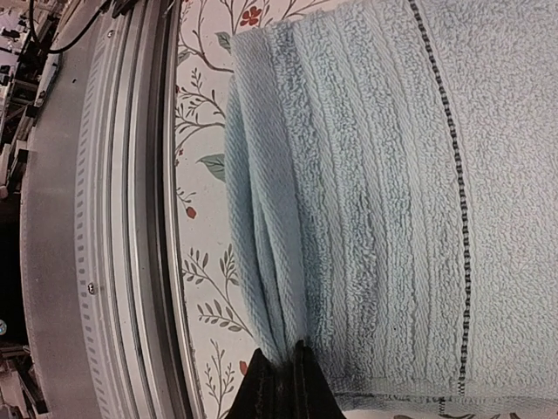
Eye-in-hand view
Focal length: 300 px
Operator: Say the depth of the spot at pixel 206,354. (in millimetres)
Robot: That's 147 millimetres.
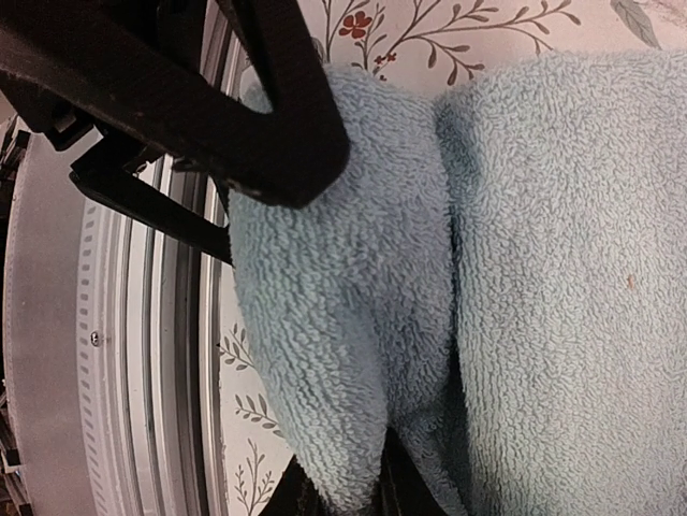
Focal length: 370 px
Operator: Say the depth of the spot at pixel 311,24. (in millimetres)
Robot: That's 151 millimetres.
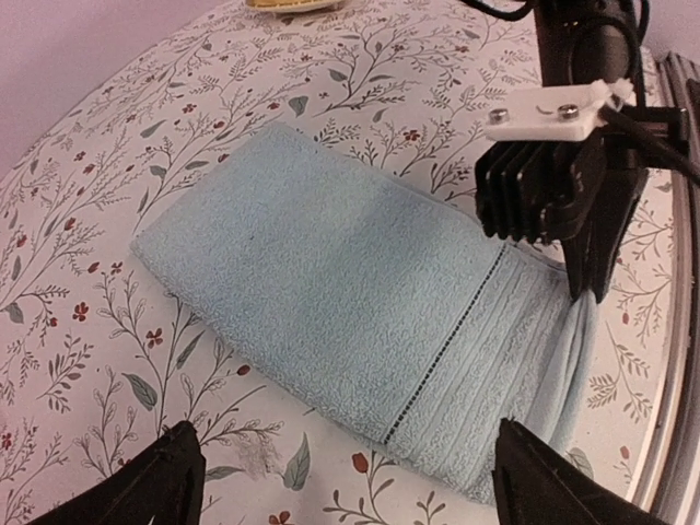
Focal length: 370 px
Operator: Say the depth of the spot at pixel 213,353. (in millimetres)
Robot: That's 212 millimetres.
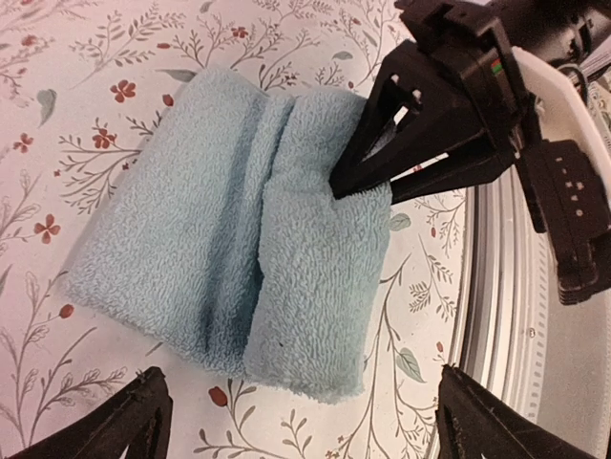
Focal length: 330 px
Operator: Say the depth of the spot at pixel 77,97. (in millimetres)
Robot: That's 151 millimetres.
